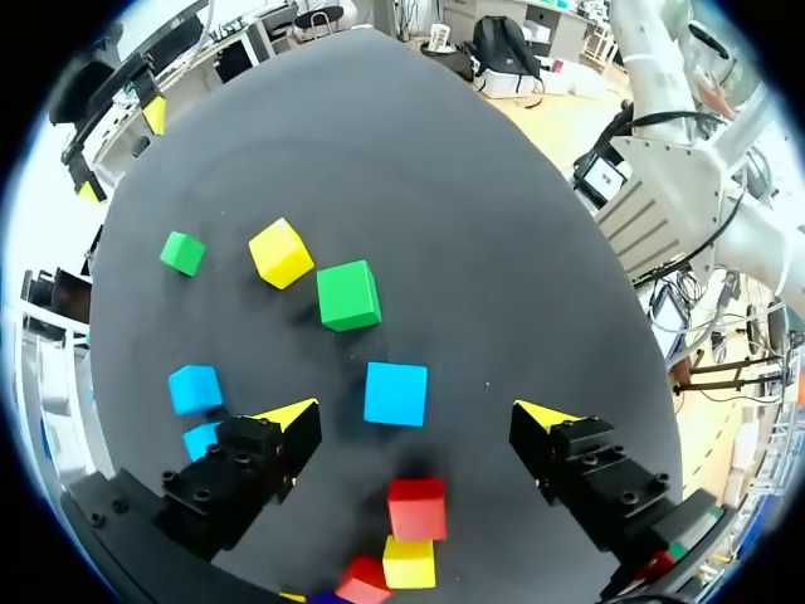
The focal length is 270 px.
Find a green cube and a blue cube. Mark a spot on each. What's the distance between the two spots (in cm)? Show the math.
Green cube: at (347, 290), depth ~ 13.8 cm
Blue cube: at (395, 386), depth ~ 12.6 cm
Difference in the image plane ~ 5.5 cm
Depth difference = 13.8 - 12.6 = 1.2 cm
Total distance = sqrt(difference in the image plane**2 + depth difference**2) = sqrt(5.5**2 + 1.2**2) = 5.6 cm
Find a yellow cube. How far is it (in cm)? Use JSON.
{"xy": [278, 251], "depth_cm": 14.5}
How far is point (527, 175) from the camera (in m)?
0.191
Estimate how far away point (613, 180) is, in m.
0.669
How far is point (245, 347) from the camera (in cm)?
16.2
